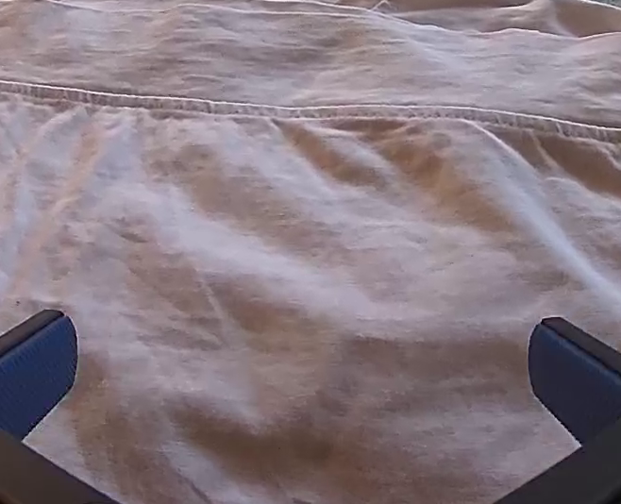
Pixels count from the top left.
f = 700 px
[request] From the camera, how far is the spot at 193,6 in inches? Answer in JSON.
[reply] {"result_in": 10.9}
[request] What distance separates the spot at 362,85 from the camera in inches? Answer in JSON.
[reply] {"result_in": 9.6}
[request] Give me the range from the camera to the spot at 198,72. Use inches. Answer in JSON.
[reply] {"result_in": 10.1}
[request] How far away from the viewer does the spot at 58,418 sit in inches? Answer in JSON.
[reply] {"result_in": 7.1}
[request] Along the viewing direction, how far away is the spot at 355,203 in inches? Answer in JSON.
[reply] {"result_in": 8.5}
